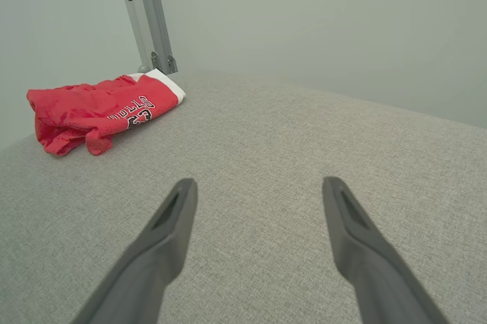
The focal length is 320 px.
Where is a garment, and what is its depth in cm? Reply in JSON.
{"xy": [83, 112], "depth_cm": 38.5}
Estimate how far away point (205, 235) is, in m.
0.260
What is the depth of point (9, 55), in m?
0.674
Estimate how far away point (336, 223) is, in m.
0.090
